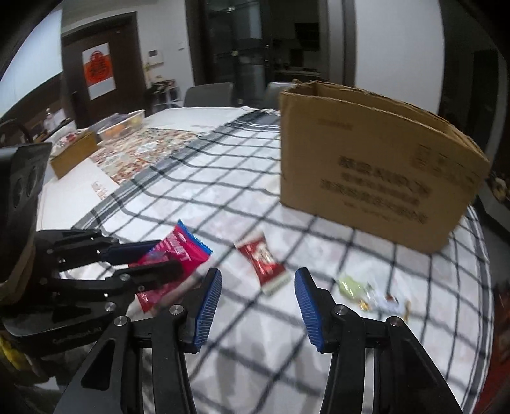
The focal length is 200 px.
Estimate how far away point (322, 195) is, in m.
0.221
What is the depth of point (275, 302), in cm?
17.4
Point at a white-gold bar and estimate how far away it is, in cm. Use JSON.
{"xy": [387, 301], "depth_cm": 14.9}
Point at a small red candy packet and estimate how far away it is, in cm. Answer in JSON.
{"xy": [263, 258], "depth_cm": 19.0}
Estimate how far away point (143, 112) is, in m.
0.731
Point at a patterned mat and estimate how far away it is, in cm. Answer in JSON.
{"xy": [140, 159], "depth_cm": 44.7}
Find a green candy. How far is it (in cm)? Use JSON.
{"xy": [351, 285], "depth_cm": 16.9}
